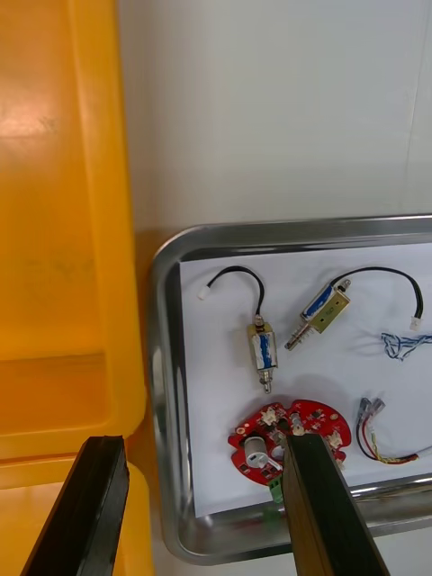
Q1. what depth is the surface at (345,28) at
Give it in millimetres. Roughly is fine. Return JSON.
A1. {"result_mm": 202}

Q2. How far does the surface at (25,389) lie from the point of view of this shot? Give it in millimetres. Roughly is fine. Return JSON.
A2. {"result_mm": 201}

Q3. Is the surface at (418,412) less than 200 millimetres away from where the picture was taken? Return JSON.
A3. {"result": false}

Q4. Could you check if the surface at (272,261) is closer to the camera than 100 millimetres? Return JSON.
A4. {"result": false}

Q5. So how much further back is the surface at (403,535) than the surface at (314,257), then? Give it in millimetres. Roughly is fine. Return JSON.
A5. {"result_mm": 105}

